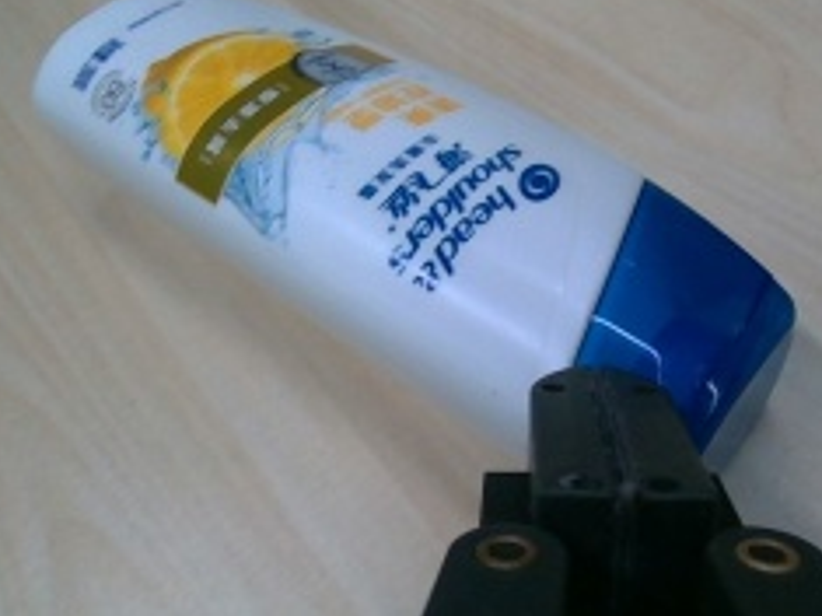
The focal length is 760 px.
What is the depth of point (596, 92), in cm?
18.2
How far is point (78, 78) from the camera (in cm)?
16.1
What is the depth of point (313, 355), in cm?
15.9
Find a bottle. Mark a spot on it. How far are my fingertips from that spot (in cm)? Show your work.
Where the fingertips would meet: at (576, 429), depth ≈ 11.2 cm
Bottle: at (459, 236), depth ≈ 12.3 cm
Forward = object depth - fingertip depth = 12.3 - 11.2 = 1.1 cm
Right of the fingertips ≈ -1.8 cm
Down from the fingertips ≈ -3.0 cm
Distance = sqrt(forward^2 + right^2 + down^2) = sqrt(1.1^2 + (-1.8)^2 + (-3.0)^2) = 3.7 cm
